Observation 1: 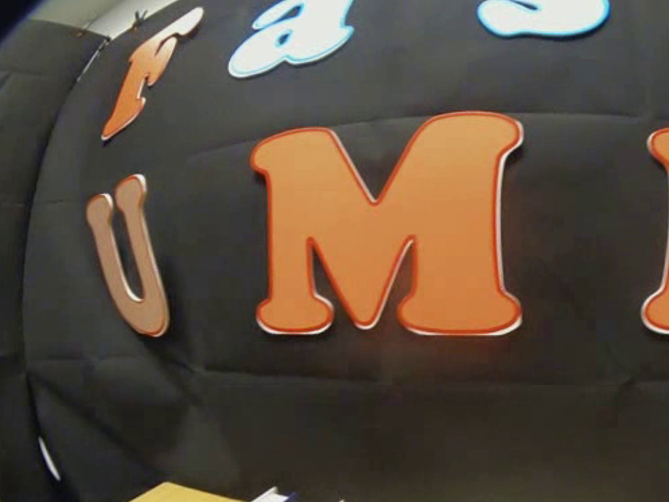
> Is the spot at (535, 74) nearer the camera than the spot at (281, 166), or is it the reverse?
the spot at (535, 74)
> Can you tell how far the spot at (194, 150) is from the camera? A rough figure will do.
roughly 652 millimeters
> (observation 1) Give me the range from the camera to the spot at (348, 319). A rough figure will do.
roughly 534 millimeters
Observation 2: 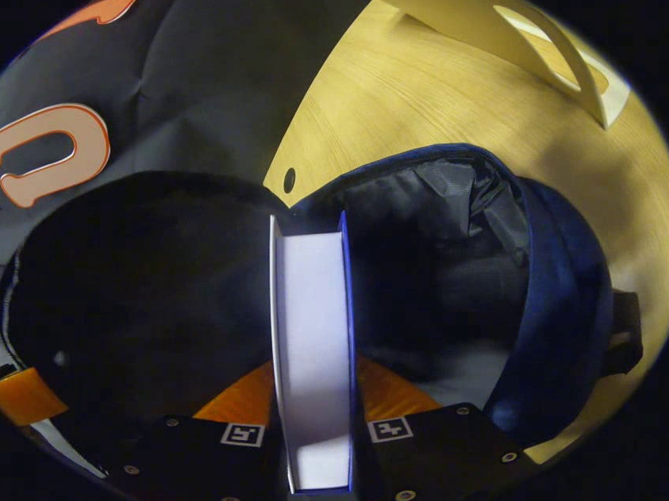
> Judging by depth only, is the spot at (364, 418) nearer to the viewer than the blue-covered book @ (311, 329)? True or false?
true
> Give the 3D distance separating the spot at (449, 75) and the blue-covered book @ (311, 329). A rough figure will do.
roughly 263 millimeters
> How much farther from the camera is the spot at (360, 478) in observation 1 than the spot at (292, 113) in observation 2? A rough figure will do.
106 millimeters
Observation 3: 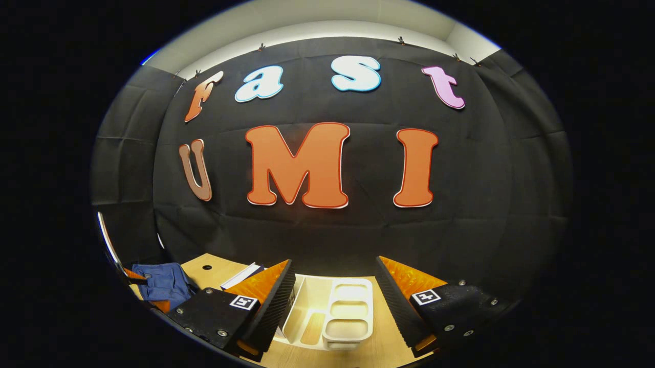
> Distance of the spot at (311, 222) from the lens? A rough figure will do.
roughly 531 millimeters
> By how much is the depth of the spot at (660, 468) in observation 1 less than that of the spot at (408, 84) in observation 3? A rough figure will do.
67 millimeters
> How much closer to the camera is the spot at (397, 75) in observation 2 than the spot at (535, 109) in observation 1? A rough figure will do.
217 millimeters
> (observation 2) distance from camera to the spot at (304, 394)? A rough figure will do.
roughly 93 millimeters
